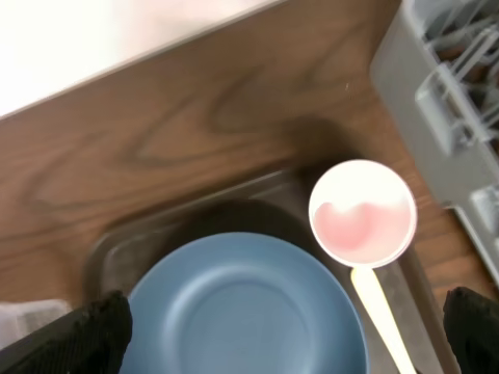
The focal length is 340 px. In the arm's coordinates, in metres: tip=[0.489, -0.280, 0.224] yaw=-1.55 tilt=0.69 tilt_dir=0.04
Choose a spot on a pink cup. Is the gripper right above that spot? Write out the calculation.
Pink cup: pixel (363, 214)
Spot straight below the gripper: (285, 279)
Error right in the picture ~ 0.064 m
Error up in the picture ~ 0.055 m
Picture right, in the arm's axes = (cos(yaw), sin(yaw)) = (cos(-1.55), sin(-1.55)) = (0.021, -1.000)
Picture up, in the arm's axes = (-sin(yaw), cos(yaw)) = (1.000, 0.021)
Move = error right * picture right + error up * picture up = 0.064 * (0.021, -1.000) + 0.055 * (1.000, 0.021) = (0.056, -0.063) m
New position = tip + move = (0.489, -0.280) + (0.056, -0.063) = (0.545, -0.343) m
Length of the move = sqrt(0.056**2 + (-0.063)**2) = 0.084 m
Lined up (within 0.02 m)? 0.084 >= 0.02, so no
